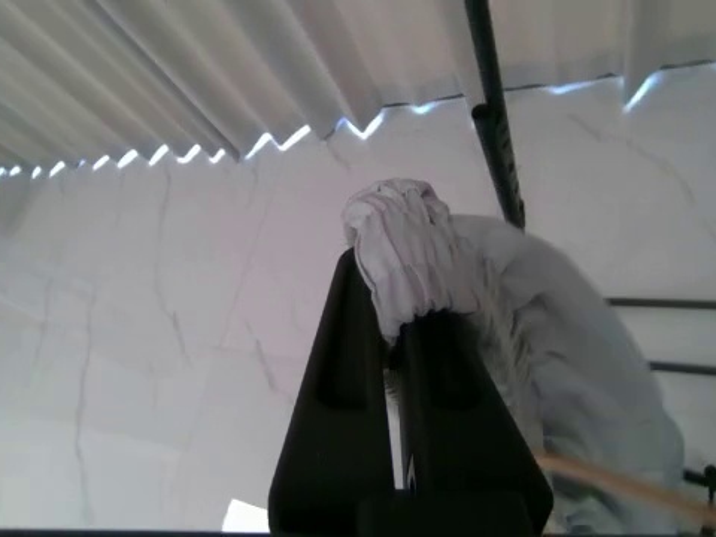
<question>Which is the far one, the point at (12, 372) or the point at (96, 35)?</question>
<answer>The point at (12, 372)</answer>
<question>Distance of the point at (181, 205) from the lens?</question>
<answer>1.89 metres</answer>
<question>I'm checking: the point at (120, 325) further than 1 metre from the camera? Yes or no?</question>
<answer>Yes</answer>
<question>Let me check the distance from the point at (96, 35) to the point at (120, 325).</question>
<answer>0.98 metres</answer>
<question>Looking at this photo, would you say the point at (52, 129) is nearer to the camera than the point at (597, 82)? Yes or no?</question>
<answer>No</answer>
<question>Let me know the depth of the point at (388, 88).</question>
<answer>1.60 metres</answer>
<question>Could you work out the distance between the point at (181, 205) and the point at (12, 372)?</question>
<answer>0.93 metres</answer>
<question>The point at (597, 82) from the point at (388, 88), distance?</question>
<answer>0.62 metres</answer>
